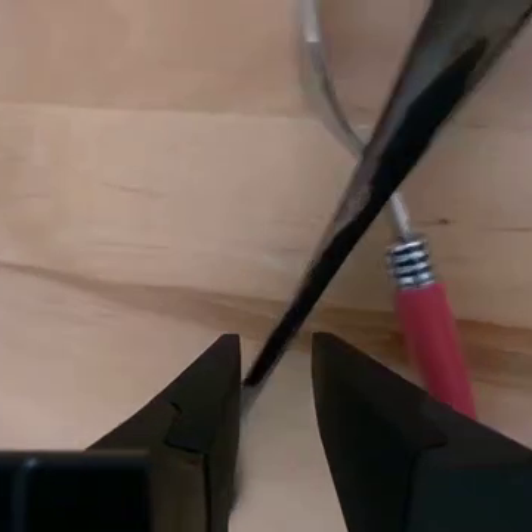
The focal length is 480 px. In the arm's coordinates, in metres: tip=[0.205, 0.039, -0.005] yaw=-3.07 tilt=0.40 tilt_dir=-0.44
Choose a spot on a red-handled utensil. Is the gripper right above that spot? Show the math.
Red-handled utensil: pixel (433, 333)
Going straight down, the gripper lands at: (291, 339)
Gap right in the picture ≈ 0.031 m
Gap up in the picture ≈ 0.006 m
Picture right, in the arm's axes = (cos(yaw), sin(yaw)) = (cos(-3.07), sin(-3.07)) = (-0.997, -0.072)
Picture up, in the arm's axes = (-sin(yaw), cos(yaw)) = (0.072, -0.997)
Move = gap right × picture right + gap up × picture up = 0.031 × (-0.997, -0.072) + 0.006 × (0.072, -0.997) = (-0.030, -0.008) m
New position = tip + move = (0.205, 0.039) + (-0.030, -0.008) = (0.175, 0.031) m
Distance to move = √((-0.030)² + (-0.008)²) = 0.031 m
Lined up (within 0.02 m)? 0.031 ≥ 0.02, so no
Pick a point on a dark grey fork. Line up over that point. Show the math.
Dark grey fork: pixel (387, 148)
Going straight down, the gripper lands at: (291, 339)
Gap right in the picture ≈ 0.020 m
Gap up in the picture ≈ 0.045 m
Picture right, in the arm's axes = (cos(yaw), sin(yaw)) = (cos(-3.07), sin(-3.07)) = (-0.997, -0.072)
Picture up, in the arm's axes = (-sin(yaw), cos(yaw)) = (0.072, -0.997)
Move = gap right × picture right + gap up × picture up = 0.020 × (-0.997, -0.072) + 0.045 × (0.072, -0.997) = (-0.017, -0.046) m
New position = tip + move = (0.205, 0.039) + (-0.017, -0.046) = (0.188, -0.007) m
Distance to move = √((-0.017)² + (-0.046)²) = 0.049 m
Lined up to begin with (within 0.02 m)? 0.049 ≥ 0.02, so no
